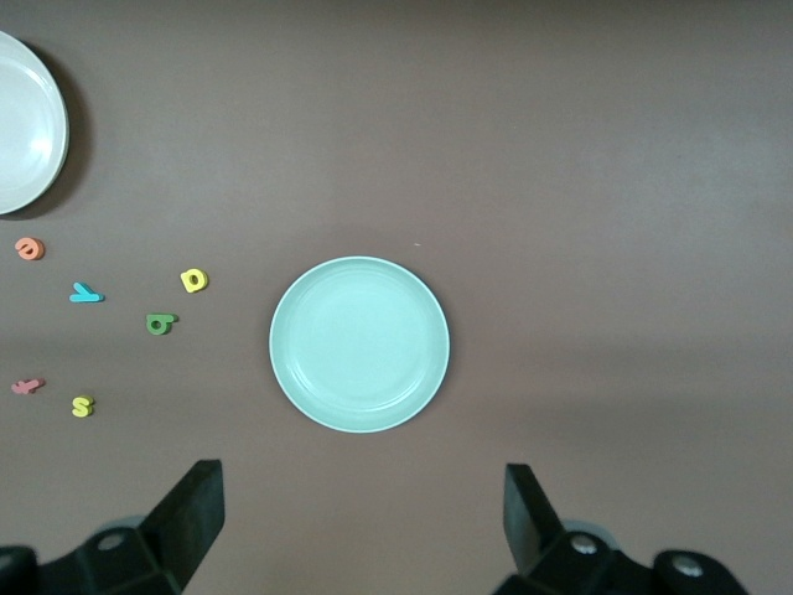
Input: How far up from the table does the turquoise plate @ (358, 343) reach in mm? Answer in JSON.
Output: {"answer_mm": 19}
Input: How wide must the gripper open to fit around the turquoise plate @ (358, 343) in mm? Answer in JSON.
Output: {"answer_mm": 198}
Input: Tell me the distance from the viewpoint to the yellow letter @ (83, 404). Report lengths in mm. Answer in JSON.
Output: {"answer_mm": 565}
